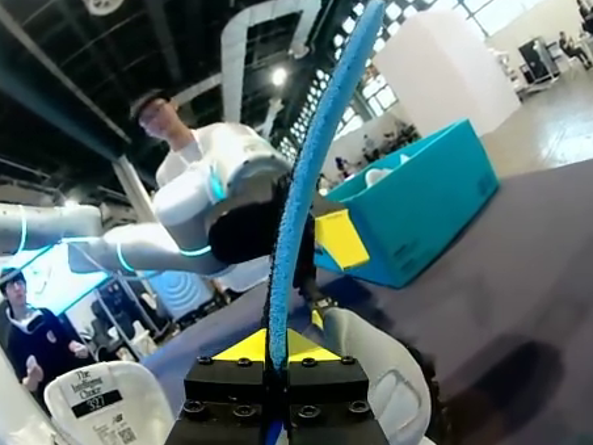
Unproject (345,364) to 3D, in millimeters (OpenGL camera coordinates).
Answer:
(17, -48, -84)

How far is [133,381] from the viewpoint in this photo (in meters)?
0.131

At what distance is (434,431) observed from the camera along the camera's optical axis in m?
0.129

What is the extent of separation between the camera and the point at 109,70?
12.628 feet

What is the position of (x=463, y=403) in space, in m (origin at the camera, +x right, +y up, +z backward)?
(0.119, -0.124, -0.135)

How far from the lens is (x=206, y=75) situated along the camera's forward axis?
577.5 cm

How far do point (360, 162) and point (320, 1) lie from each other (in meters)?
4.292

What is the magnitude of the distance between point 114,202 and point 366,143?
23.356 feet

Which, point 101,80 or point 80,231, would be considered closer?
point 80,231

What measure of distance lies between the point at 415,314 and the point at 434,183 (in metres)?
0.191

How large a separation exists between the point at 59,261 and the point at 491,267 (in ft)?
7.867

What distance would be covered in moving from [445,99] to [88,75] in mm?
7029

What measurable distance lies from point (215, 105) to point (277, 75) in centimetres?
203.1

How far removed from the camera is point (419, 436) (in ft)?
0.360

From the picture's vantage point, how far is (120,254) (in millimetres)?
466

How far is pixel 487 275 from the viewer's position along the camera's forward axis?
245 mm

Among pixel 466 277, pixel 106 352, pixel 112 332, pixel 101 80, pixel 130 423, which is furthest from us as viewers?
pixel 101 80

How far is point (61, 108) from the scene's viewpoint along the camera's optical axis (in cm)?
342.4

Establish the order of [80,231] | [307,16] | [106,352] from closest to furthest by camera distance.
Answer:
[80,231] → [106,352] → [307,16]

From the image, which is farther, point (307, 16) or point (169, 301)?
point (307, 16)

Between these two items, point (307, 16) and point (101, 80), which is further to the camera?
point (307, 16)

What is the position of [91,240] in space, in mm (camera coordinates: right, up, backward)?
(-459, -39, -496)

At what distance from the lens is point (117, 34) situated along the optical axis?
321.6cm
